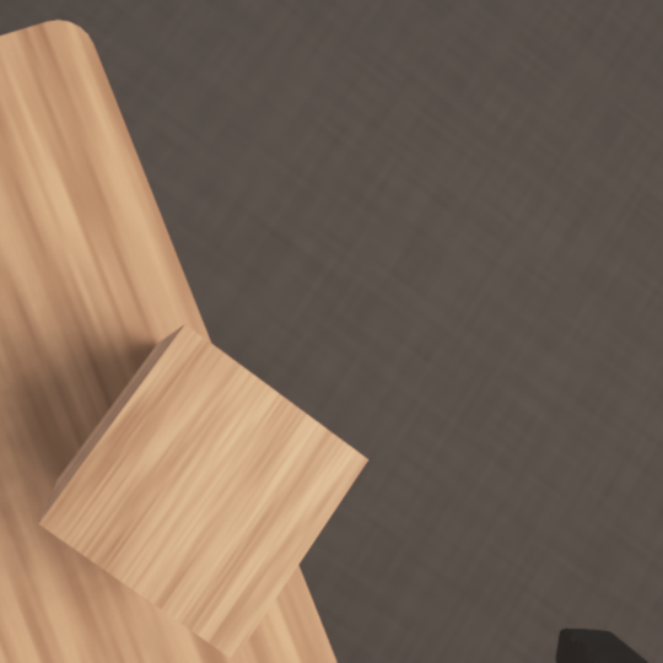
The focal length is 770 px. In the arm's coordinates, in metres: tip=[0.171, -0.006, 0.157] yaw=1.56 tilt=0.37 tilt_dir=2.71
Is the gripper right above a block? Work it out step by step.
Block: at (201, 489)
Spot straight below the gripper: (156, 507)
Gap right in the image ≈ 0.009 m
Gap up in the image ≈ 0.003 m
Image right, in the arm's axes = (cos(yaw), sin(yaw)) = (cos(1.56), sin(1.56)) = (0.011, 1.000)
Image up, in the arm's axes = (-sin(yaw), cos(yaw)) = (-1.000, 0.011)
Move = gap right × image right + gap up × image up = 0.009 × (0.011, 1.000) + 0.003 × (-1.000, 0.011) = (-0.003, 0.009) m
Target = tip + move = (0.171, -0.006) + (-0.003, 0.009) = (0.168, 0.003) m
Distance to move = √((-0.003)² + 0.009²) = 0.009 m
Lined up (within 0.02 m)? 0.009 < 0.02, so yes
